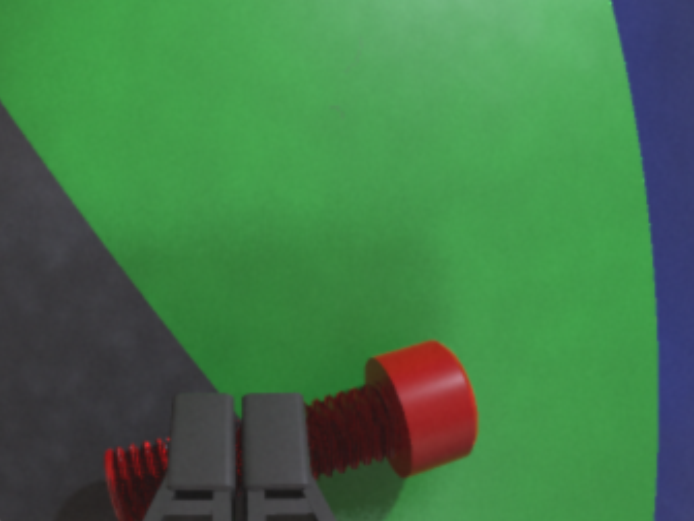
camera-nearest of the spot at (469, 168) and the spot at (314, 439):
spot at (314, 439)
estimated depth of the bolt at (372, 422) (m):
0.12
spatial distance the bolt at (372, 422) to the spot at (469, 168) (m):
0.06
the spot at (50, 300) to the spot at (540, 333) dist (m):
0.11
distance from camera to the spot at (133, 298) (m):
0.12
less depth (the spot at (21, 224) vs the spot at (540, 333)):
spot at (21, 224)
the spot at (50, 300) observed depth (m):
0.12
